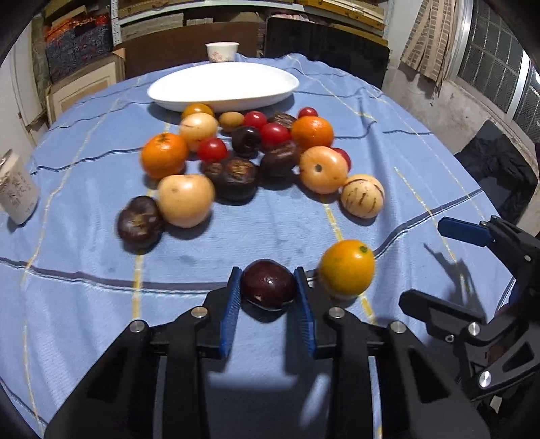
The spot at pixel (x=290, y=262) is at a depth of 143 mm.
The straight-line distance between the spot at pixel (x=290, y=262) and the spot at pixel (x=304, y=104) is 286 mm.
The spot at pixel (x=417, y=141) is at a depth of 288 mm.
Measured in 3D, the distance from the spot at pixel (x=281, y=62) to the spot at pixel (x=417, y=141) is 444 mm.
For the spot at pixel (x=304, y=104) versus the spot at pixel (x=363, y=275), closer to the camera is the spot at pixel (x=363, y=275).
The image puts the spot at pixel (x=340, y=232) at a depth of 162 mm.
Measured from the camera, the spot at pixel (x=389, y=294) is 119 mm away.
